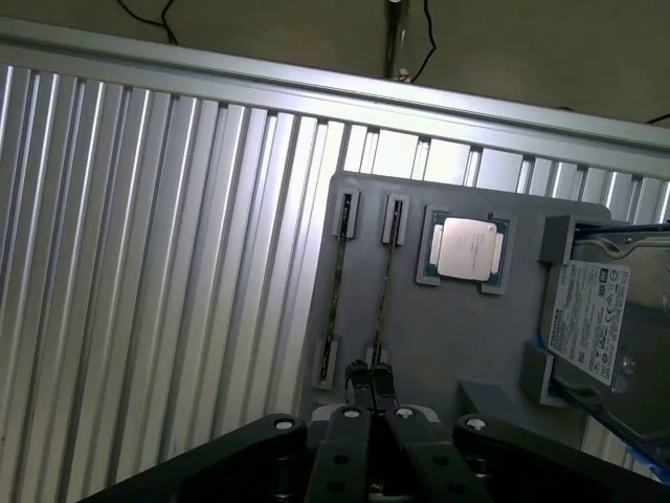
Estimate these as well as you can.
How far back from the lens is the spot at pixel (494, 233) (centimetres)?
approx. 28.9 cm
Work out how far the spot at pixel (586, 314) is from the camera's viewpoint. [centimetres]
approx. 23.6 cm
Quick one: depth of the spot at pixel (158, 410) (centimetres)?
approx. 33.4 cm
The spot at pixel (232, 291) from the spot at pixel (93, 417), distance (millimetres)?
approx. 159 mm
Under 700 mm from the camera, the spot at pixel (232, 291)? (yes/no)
yes
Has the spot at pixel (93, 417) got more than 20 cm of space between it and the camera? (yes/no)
yes
